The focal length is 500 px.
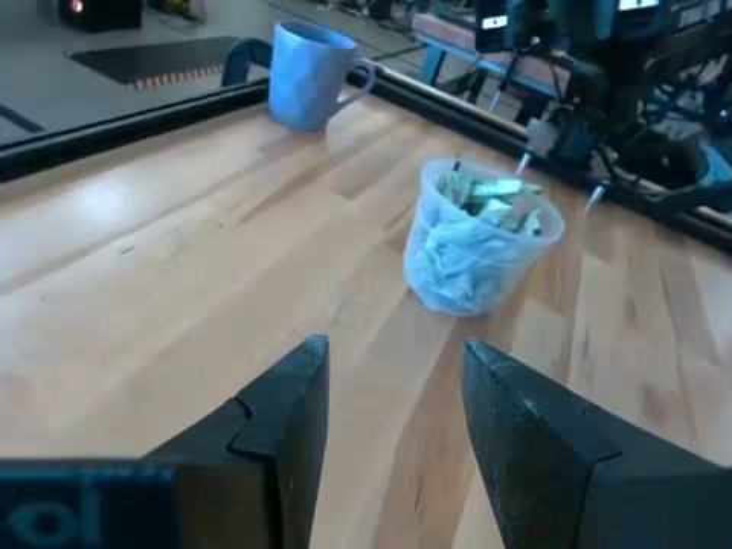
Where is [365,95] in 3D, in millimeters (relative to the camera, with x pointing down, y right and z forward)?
(-266, -1, 735)

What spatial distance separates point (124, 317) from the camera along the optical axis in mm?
280

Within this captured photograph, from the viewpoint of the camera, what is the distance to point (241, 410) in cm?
7.1

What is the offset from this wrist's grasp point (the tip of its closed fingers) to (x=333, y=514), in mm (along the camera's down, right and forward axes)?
(91, -23, 116)

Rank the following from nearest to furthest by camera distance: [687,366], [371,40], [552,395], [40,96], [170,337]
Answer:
[552,395] → [170,337] → [687,366] → [40,96] → [371,40]

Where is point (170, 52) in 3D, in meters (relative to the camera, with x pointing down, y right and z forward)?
(-1.408, -1.244, 3.105)

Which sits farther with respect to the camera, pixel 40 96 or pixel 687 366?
pixel 40 96

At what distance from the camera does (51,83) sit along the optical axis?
233.2 cm

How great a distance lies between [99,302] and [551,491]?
282mm

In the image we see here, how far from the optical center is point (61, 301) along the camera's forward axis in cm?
27.7

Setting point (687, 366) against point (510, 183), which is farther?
point (687, 366)

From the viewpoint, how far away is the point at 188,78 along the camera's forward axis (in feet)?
9.335

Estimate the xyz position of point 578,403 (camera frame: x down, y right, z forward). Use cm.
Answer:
(2.0, 3.3, 7.6)

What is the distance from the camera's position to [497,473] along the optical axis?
0.283ft

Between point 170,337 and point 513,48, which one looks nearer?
point 170,337

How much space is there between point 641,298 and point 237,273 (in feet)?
1.243

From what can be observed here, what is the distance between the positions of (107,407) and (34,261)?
121mm

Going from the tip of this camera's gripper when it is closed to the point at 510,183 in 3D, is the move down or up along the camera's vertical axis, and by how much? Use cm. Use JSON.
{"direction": "up", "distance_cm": 8.5}

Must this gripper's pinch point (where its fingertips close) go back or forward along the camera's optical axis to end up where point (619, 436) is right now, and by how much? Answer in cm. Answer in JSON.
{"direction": "back", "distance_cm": 4.4}

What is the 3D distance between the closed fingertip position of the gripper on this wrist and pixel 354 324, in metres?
0.223

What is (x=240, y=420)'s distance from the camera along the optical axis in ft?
0.224

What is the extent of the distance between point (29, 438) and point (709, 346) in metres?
0.506

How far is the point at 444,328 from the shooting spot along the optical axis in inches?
14.02

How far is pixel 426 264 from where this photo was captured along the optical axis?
343 millimetres

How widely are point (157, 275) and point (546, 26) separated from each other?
45.9 cm

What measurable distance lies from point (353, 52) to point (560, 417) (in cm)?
53.2

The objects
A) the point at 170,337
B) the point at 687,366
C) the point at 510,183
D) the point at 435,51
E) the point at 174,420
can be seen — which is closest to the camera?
the point at 174,420
